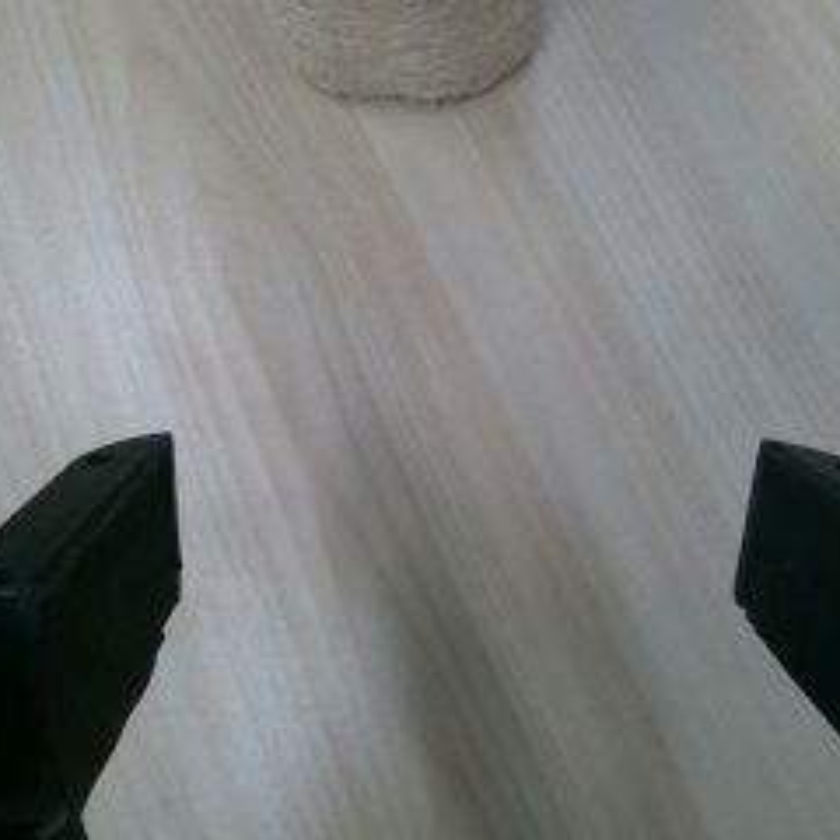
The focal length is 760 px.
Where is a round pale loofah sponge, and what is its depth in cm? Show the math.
Position in the image: (425, 50)
Endpoints: (288, 50), (530, 50)
Apparent span = 530 - 288 = 242 px
True span ~ 5.0 cm
Depth = focal length * true span / apparent span = 760 * 5.0 / 242 = 15.7 cm
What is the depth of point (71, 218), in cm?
16.4
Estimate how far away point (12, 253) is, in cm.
16.4
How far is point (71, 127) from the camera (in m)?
0.167
